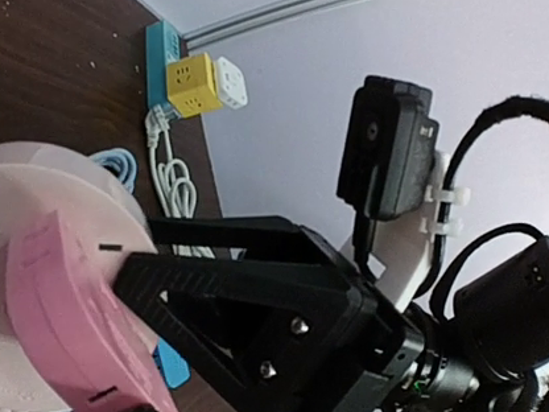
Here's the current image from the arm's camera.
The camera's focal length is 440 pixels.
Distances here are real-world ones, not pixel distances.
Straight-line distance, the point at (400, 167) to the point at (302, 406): 9.8 cm.
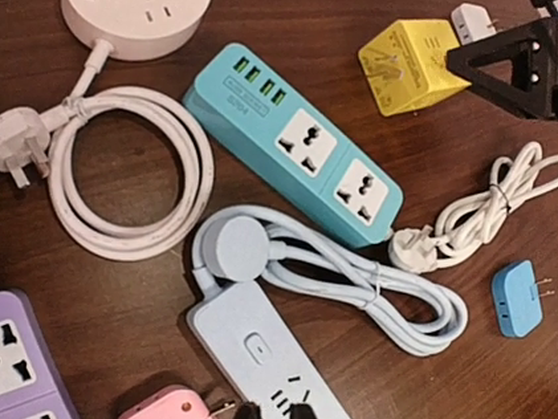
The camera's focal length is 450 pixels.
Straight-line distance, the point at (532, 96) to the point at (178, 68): 23.3 cm.
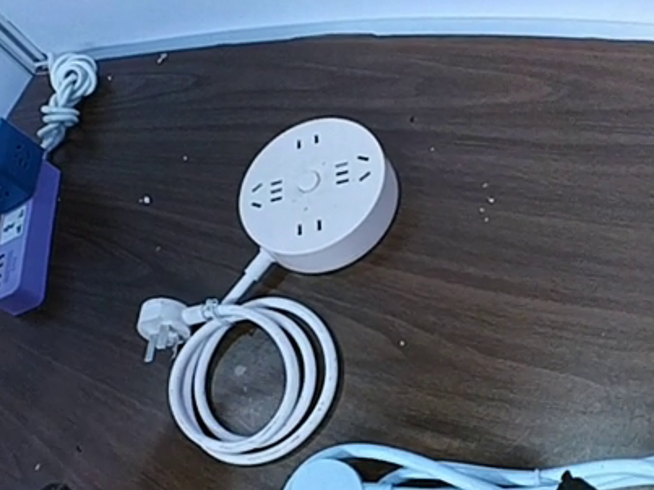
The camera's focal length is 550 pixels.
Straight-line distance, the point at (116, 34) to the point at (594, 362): 61.2 cm.
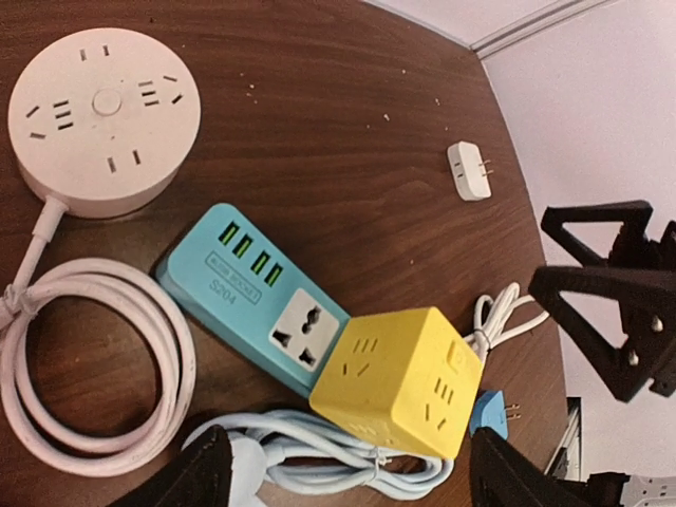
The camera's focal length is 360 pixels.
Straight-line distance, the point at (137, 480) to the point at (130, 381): 5.3 cm.
